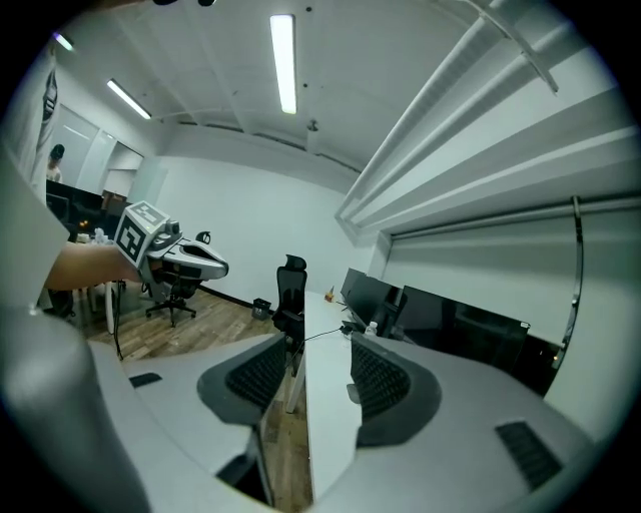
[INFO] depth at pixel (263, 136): 2.43 m
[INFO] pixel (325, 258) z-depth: 2.50 m
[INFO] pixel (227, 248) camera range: 2.28 m
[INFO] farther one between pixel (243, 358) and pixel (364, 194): Pixel (364, 194)
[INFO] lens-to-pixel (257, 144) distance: 2.35 m
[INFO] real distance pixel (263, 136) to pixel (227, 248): 2.31 m
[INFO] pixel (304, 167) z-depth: 2.47 m
